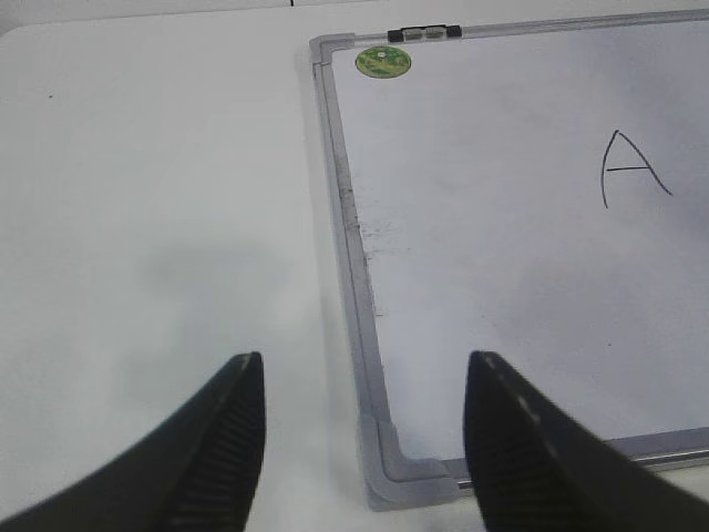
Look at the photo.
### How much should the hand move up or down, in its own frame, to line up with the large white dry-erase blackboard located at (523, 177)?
down: 3.0 centimeters

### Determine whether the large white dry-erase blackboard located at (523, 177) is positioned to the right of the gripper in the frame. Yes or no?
yes

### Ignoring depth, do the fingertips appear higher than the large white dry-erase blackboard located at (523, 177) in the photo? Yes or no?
no

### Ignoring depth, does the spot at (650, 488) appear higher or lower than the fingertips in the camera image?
lower

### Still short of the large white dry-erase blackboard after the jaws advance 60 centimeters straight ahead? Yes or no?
no

